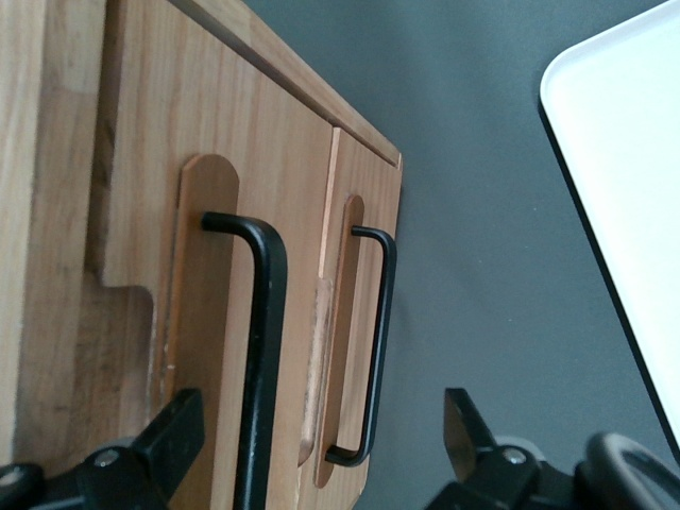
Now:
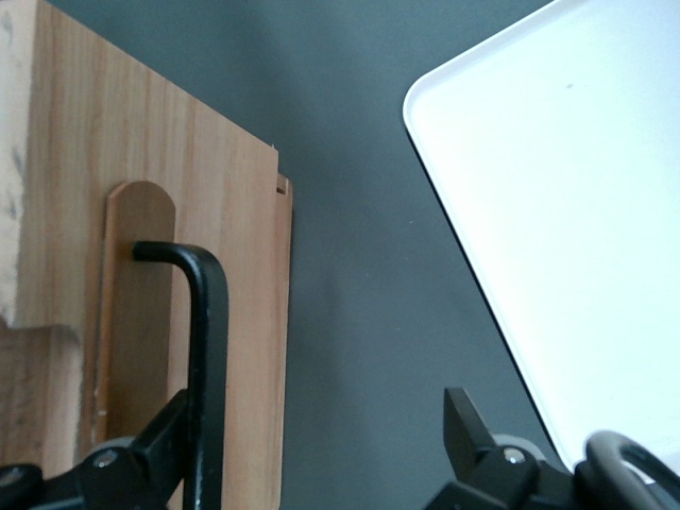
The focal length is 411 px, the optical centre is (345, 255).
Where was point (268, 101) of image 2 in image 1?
[382, 68]
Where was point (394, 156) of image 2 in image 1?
[522, 136]
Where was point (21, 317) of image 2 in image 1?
moved
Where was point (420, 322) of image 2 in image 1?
[534, 313]
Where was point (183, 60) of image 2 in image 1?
[290, 19]
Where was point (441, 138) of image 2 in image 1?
[579, 119]
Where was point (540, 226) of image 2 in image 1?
out of view
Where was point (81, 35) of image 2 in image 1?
moved
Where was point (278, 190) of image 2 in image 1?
[394, 164]
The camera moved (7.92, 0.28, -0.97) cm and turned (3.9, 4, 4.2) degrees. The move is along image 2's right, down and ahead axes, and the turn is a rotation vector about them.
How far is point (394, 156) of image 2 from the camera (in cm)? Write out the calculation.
In image 1: (522, 136)
Lens distortion: small
Without the rotation = (522, 136) rotated by (-3.9, -4, -4.2) degrees = (478, 157)
Shift in x = 478 − 394 = 84 px
Pixels from centre = 478 − 345 = 133 px
Depth = (focal length × move right − pixels from centre × move ahead) ÷ shift = (411 × 7.92 − 133 × (-0.97)) ÷ 84 = (3255.12 − (-129.01)) ÷ 84 = 3384.13 ÷ 84 = 40.3 cm
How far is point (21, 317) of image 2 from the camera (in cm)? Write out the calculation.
In image 1: it moved, so can't triangulate
Estimated depth ≈ 12.3 cm
